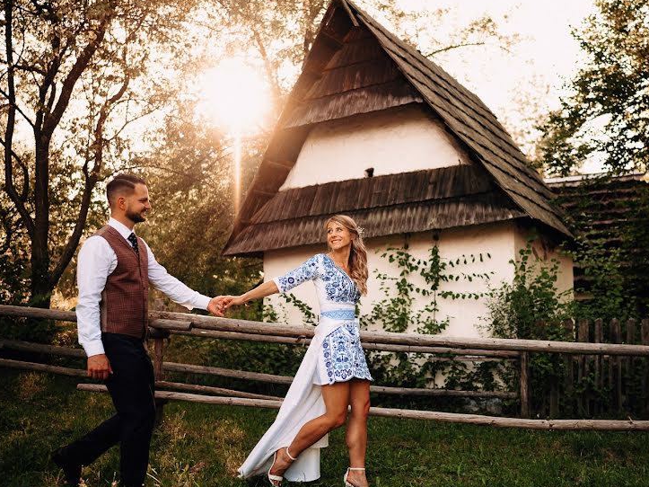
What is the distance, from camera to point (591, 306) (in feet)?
30.6

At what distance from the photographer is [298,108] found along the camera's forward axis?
37.1ft

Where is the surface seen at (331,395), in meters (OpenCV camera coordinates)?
(0.05, 1.02, 4.42)

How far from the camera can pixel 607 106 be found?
28.2 ft

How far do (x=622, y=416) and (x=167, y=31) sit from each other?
31.9 feet

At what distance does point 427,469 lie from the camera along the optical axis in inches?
209

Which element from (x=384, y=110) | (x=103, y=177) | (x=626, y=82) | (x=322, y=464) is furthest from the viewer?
(x=103, y=177)

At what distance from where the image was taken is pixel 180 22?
40.0 ft

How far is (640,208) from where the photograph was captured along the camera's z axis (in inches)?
353

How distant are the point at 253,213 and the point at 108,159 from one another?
9.96ft

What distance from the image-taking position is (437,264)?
946 cm

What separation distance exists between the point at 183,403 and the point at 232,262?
10.00 meters

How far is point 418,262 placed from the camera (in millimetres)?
9632

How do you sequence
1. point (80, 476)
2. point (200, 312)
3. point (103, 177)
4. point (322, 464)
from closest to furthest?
point (80, 476), point (322, 464), point (103, 177), point (200, 312)

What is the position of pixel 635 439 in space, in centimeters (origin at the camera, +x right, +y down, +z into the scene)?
(303, 192, 633)

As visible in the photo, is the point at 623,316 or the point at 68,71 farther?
the point at 68,71

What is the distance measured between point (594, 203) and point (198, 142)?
9.44 m

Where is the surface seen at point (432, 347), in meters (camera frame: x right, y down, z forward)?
(1.11, 1.07, 6.75)

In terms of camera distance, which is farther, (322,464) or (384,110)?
(384,110)

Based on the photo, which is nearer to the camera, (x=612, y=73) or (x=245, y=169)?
(x=612, y=73)

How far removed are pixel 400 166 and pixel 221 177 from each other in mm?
8253

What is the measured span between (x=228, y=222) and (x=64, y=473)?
12736mm

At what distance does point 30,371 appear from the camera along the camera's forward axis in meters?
8.63
